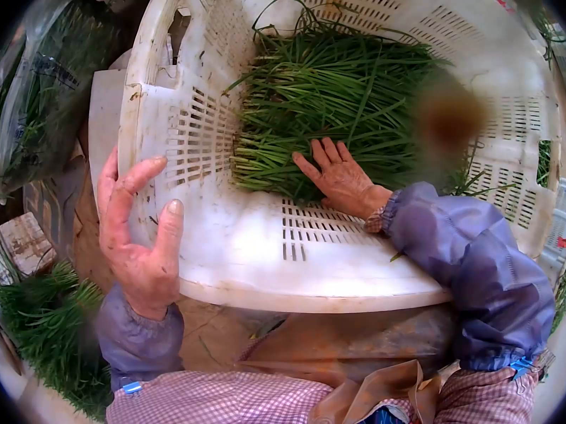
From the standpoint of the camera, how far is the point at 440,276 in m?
0.183

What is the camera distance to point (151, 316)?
15.4cm

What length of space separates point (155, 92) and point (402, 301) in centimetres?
29.8

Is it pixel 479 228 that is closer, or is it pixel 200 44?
pixel 479 228

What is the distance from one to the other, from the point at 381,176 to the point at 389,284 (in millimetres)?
269

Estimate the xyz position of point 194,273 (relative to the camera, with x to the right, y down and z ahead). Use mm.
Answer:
(-78, 54, 173)

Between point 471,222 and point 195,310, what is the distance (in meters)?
0.735

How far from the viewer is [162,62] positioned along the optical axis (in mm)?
143

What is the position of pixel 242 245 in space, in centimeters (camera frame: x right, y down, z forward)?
(-4.5, 3.7, 23.8)

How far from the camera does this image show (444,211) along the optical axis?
0.178m

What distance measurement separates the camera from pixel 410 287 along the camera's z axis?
0.184 metres

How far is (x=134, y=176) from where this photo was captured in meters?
0.126

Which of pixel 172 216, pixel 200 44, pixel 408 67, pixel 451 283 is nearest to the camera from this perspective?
pixel 172 216

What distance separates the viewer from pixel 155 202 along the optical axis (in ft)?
0.564

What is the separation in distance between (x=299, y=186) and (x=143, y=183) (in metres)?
0.306

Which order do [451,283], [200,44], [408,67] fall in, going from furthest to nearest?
[408,67], [200,44], [451,283]

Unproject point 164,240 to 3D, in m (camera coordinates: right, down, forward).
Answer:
(-0.086, 0.020, 0.140)

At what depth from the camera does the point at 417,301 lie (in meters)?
0.178

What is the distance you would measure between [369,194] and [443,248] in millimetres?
155

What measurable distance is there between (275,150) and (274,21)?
0.316 meters

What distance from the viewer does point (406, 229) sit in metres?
0.220

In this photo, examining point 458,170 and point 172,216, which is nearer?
point 172,216
